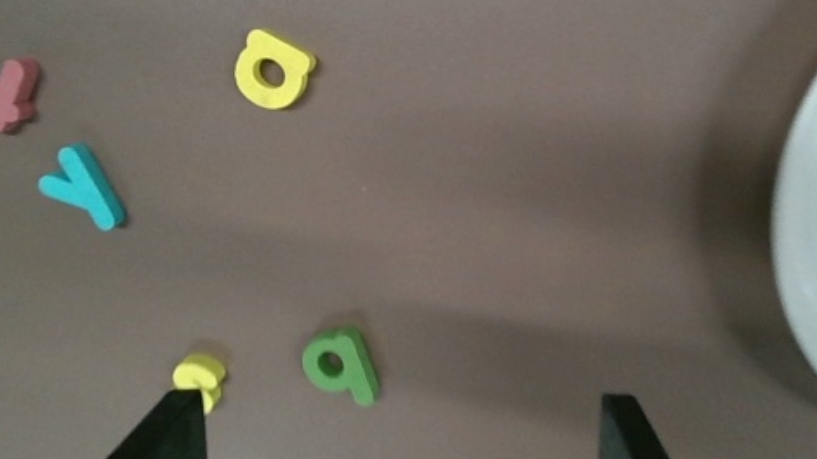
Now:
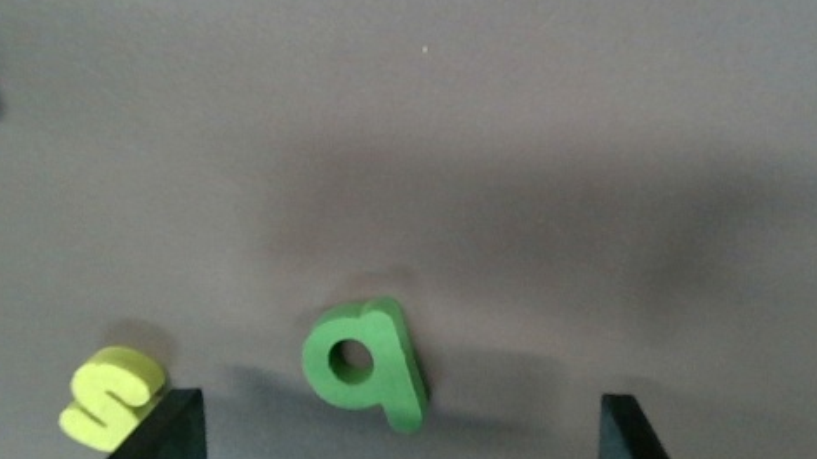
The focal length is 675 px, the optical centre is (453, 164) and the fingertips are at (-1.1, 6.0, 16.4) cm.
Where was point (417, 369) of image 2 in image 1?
[371, 368]
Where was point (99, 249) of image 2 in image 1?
[186, 298]
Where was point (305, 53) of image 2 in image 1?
[295, 190]
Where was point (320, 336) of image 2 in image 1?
[312, 349]
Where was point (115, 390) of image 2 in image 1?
[197, 379]
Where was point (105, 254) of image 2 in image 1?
[189, 301]
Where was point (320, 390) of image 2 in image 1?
[313, 380]
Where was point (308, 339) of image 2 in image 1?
[305, 351]
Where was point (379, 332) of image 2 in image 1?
[346, 348]
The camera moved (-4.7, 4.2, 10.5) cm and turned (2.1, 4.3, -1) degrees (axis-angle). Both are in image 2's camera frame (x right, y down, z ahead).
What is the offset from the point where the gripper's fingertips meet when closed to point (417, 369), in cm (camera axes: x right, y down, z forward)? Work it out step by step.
Same point in image 1: (371, 368)
Lens distortion: small
With the camera's turn undone = (371, 368) rotated by (-2.1, -4.3, 1) degrees = (314, 396)
Parallax in x = 314 − 417 = -103 px
Pixels from centre = 314 − 453 = -139 px
Depth = (focal length × move right − pixels from centre × move ahead) ÷ parallax = (675 × (-4.7) − (-139) × 10.5) ÷ (-103) = (-3172.5 − (-1459.5)) ÷ (-103) = -1713 ÷ (-103) = 16.6 cm
Right of the camera = (x − centre x) × depth ÷ focal length = (417 − 453) × 16.6 ÷ 675 = -0.9 cm
Down from the camera = (y − centre y) × depth ÷ focal length = (369 − 164) × 16.6 ÷ 675 = 5.0 cm
Offset = (right, down, depth) − fingertips = (-0.9, 5.0, 16.6) − (-1.1, 6.0, 16.4) = (0.2, -1.0, 0.2) cm
Would the fingertips close on that exact spot? yes
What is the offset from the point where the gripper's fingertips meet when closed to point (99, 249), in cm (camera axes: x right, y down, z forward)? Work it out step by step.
Same point in image 1: (186, 298)
Lens distortion: small
With the camera's turn undone = (186, 298) rotated by (-2.1, -4.3, 1) degrees = (120, 324)
Parallax in y = 324 − 249 = 75 px
Pixels from centre = 324 − 164 = 160 px
Depth = (focal length × move down − pixels from centre × move ahead) ÷ parallax = (675 × 4.2 − 160 × 10.5) ÷ 75 = (2835 − 1680) ÷ 75 = 1155 ÷ 75 = 15.4 cm
Right of the camera = (x − centre x) × depth ÷ focal length = (99 − 453) × 15.4 ÷ 675 = -8.1 cm
Down from the camera = (y − centre y) × depth ÷ focal length = (249 − 164) × 15.4 ÷ 675 = 1.9 cm
Offset = (right, down, depth) − fingertips = (-8.1, 1.9, 15.4) − (-1.1, 6.0, 16.4) = (-7.0, -4.1, -1.0) cm
Would the fingertips close on that exact spot? no
